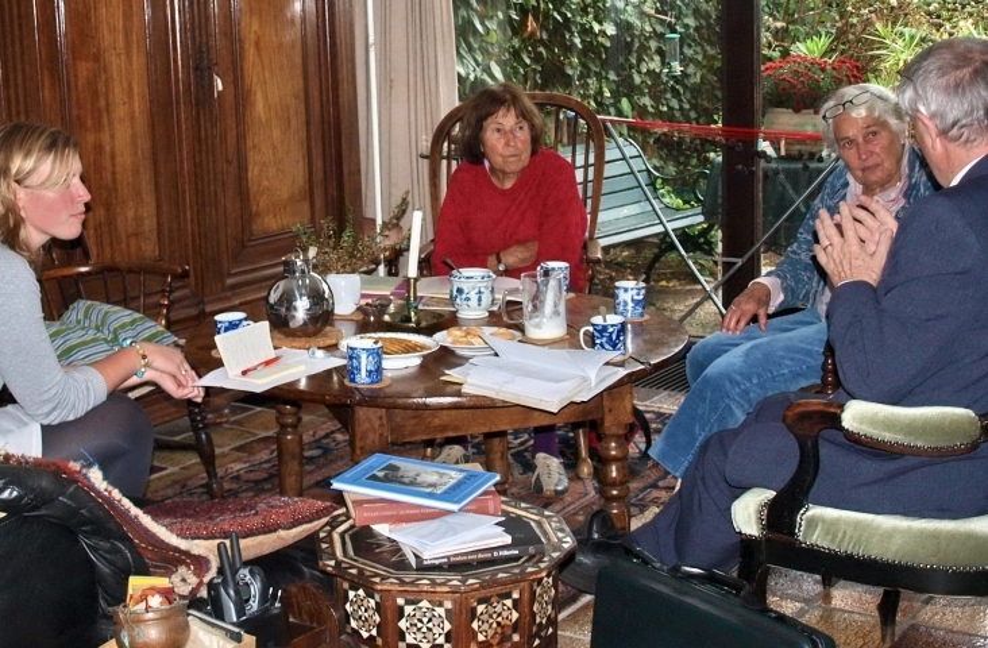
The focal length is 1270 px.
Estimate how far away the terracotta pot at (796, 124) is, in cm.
488.7
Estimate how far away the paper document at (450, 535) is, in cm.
207.8
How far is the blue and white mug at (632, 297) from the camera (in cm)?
304.9
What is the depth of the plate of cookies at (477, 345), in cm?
284.0
